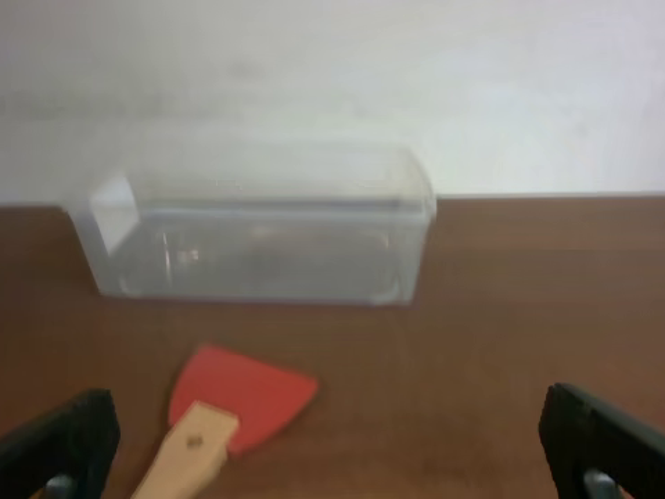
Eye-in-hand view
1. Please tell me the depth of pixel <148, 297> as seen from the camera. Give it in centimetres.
Somewhere near 42.1 cm.
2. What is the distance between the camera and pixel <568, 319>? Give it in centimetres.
Close to 40.0 cm.
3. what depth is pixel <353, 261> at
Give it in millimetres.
Looks like 387 mm.
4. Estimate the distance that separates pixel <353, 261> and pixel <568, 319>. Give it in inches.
Estimated: 7.9 in.
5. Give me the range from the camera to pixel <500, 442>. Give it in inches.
About 11.3 in.
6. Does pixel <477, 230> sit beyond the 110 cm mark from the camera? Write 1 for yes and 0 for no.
0
